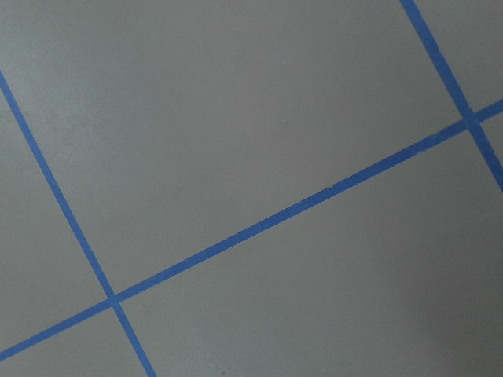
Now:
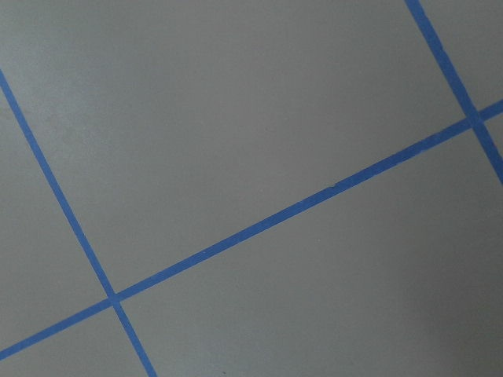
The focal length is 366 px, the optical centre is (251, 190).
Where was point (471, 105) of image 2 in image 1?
[468, 107]
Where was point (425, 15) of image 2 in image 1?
[422, 18]
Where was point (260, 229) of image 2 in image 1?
[259, 230]
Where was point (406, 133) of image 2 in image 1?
[404, 134]
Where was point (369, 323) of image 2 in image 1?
[368, 323]
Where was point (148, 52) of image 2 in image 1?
[147, 54]
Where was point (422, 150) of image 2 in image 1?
[419, 151]
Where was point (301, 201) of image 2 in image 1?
[300, 202]
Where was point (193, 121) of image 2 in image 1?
[193, 122]
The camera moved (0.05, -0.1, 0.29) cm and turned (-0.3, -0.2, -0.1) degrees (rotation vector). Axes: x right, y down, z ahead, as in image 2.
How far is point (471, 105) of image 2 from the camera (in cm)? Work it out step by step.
Match in image 1: (468, 107)
Lens distortion: small
Corrected for the turn = (468, 107) rotated by (0.3, 0.2, 0.1) degrees = (470, 105)
Shift in x = 470 - 471 = -1 px, too small to triangulate
Depth ≈ 31.7 cm
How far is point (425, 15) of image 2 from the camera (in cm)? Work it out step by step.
Match in image 1: (422, 18)
Lens distortion: small
Corrected for the turn = (422, 18) rotated by (0.3, 0.2, 0.1) degrees = (424, 16)
Shift in x = 424 - 425 = -1 px, too small to triangulate
Depth ≈ 31.8 cm
